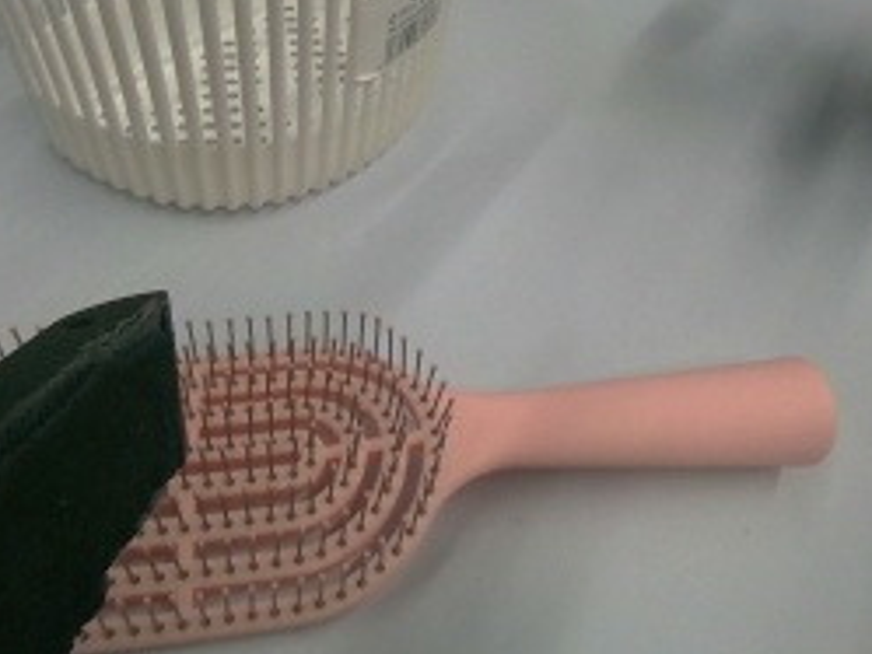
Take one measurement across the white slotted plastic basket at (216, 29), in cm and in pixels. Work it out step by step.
Physical size ≈ 12.6 cm
Edges: (5, 29), (443, 29)
Apparent size = 443 - 5 = 438 px
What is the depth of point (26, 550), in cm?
6.1
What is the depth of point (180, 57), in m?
0.193
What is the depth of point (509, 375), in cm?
22.3
